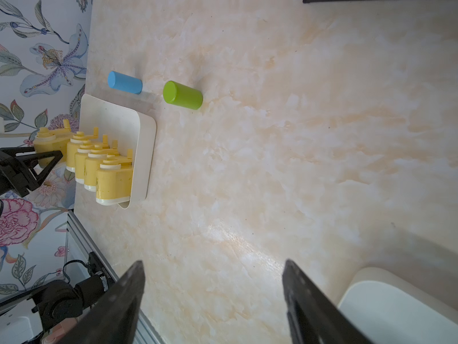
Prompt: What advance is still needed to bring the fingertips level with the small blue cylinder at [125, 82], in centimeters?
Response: That'd be 33.5 cm.

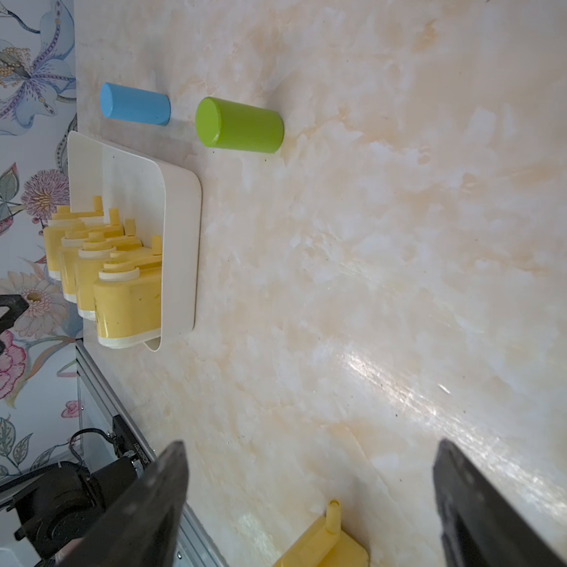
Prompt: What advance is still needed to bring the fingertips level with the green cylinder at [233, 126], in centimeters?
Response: That'd be 17.9 cm.

